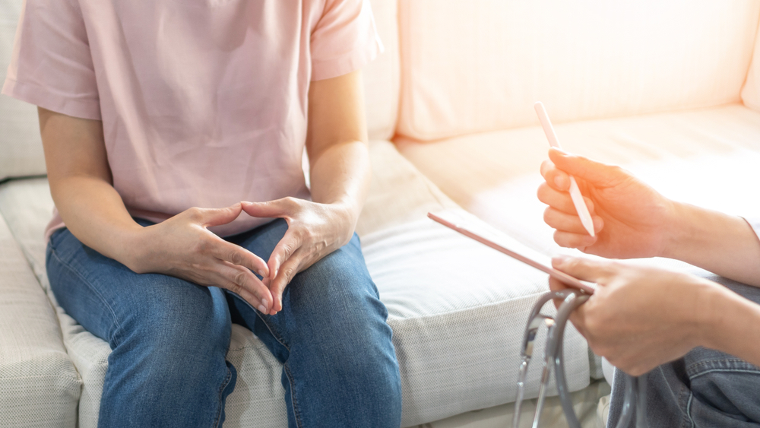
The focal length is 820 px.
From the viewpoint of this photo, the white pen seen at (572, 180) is 91 cm away.
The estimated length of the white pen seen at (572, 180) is 16 cm.
